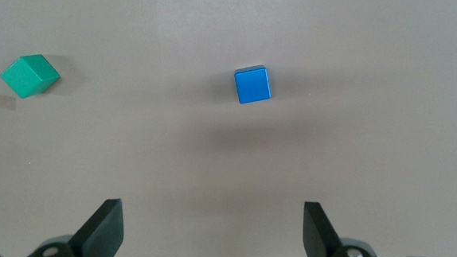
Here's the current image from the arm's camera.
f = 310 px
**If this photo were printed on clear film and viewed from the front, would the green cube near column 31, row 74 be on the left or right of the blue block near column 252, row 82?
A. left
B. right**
A

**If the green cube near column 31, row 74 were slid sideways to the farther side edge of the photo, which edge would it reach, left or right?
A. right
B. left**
A

